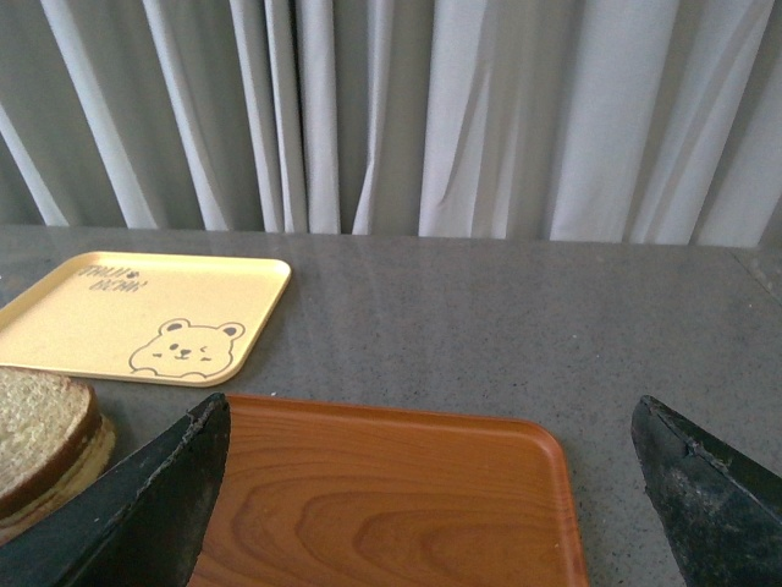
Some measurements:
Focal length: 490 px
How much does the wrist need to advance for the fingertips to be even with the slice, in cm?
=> Approx. 15.5 cm.
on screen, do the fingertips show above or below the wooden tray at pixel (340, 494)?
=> Above.
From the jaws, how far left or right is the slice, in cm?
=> Left 23.1 cm.
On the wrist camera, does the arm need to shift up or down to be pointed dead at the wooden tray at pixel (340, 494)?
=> Down.
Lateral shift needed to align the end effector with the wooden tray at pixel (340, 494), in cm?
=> Left 4.6 cm.
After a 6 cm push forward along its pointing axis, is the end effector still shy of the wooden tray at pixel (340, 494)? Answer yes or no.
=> Yes.
